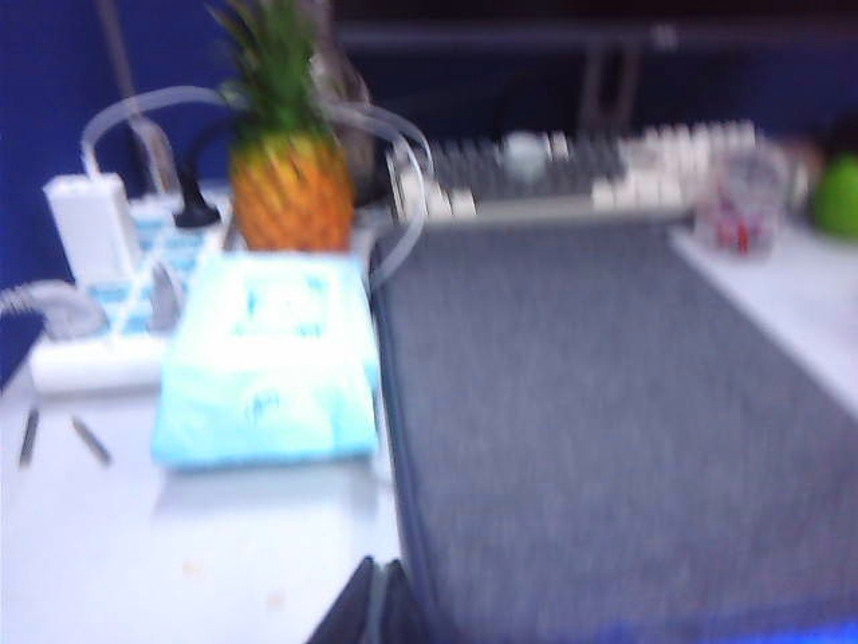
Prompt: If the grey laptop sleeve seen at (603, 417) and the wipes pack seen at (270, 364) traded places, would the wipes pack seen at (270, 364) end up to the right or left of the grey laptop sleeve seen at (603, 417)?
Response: right

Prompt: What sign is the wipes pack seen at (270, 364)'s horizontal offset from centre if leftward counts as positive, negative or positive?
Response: positive

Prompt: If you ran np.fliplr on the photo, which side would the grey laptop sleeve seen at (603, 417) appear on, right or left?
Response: left

